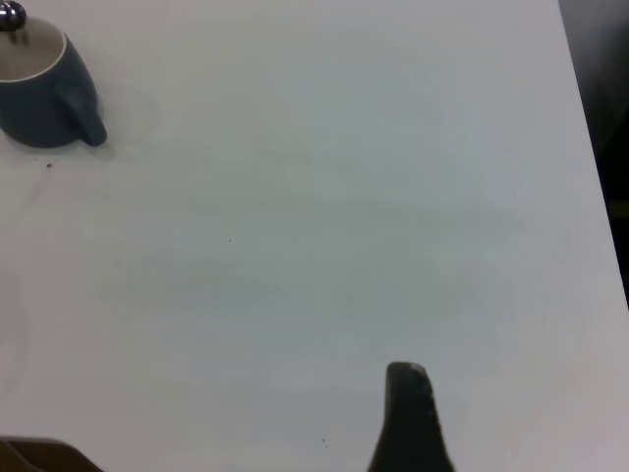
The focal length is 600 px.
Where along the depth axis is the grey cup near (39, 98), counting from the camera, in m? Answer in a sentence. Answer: From where the picture was taken, the grey cup near (39, 98) is about 0.502 metres away.
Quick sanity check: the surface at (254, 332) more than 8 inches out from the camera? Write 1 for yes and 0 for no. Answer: 1
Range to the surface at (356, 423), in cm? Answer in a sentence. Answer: The estimated depth of the surface at (356, 423) from the camera is 45.3 centimetres.
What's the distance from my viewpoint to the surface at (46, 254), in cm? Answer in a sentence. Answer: The surface at (46, 254) sits 51.4 centimetres from the camera.
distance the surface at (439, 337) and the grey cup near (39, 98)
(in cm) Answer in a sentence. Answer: The Euclidean distance from the surface at (439, 337) to the grey cup near (39, 98) measures 38.4 centimetres.
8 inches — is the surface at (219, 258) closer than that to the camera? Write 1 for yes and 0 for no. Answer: 0
